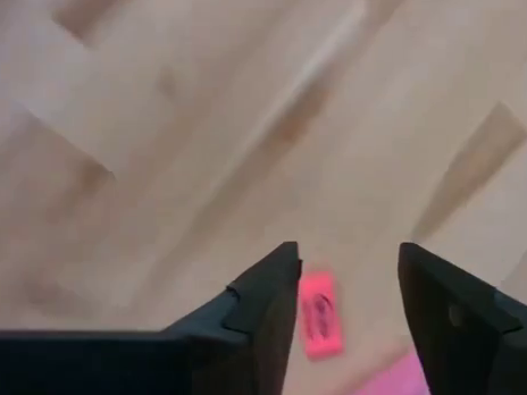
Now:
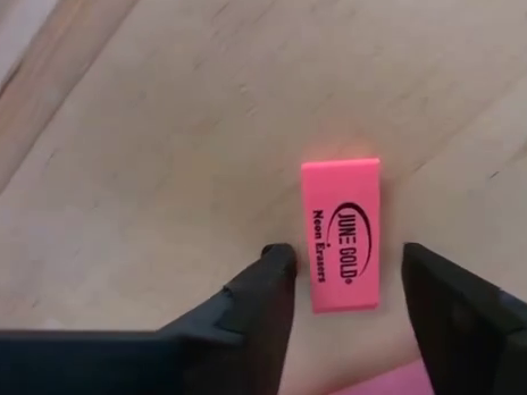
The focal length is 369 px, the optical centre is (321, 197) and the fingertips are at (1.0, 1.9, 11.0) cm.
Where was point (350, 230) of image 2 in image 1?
[322, 309]
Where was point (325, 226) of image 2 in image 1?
[309, 308]
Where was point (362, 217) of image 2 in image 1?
[327, 302]
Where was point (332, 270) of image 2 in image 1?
[315, 331]
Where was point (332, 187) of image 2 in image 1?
[311, 287]
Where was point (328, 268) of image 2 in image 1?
[313, 330]
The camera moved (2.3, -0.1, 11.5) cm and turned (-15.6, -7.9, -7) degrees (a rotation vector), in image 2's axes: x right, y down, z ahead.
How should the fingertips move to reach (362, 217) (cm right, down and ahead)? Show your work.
Match in image 1: (327, 302)
Lens distortion: small, but the point shifts too little to triangulate reliably
Depth ~ 9.9 cm
Right of the camera = (x - centre x) * depth / focal length = (362 - 321) * 9.9 / 369 = 1.1 cm
Down from the camera = (y - centre y) * depth / focal length = (217 - 197) * 9.9 / 369 = 0.5 cm
From the fingertips = (right, down, depth) - fingertips = (1.1, 0.5, 9.9) - (1.0, 1.9, 11.0) = (0.1, -1.4, -1.1) cm
Between the fingers? maybe
